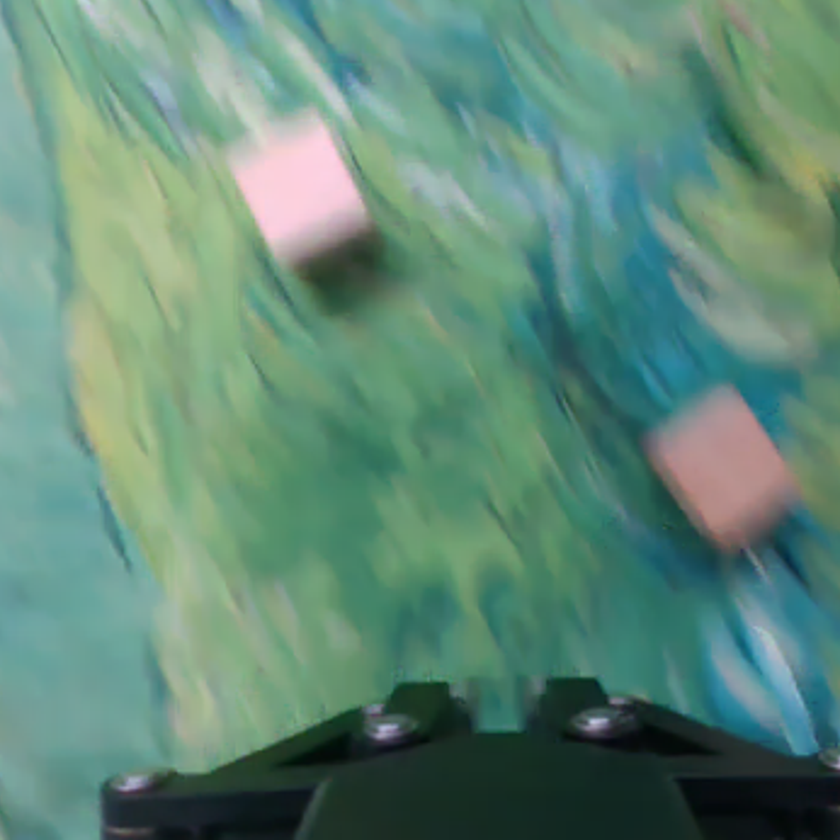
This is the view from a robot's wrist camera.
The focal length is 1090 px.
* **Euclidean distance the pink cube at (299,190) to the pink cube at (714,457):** 5.5 inches
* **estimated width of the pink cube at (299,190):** 1.2 inches
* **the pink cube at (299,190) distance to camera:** 12.2 inches
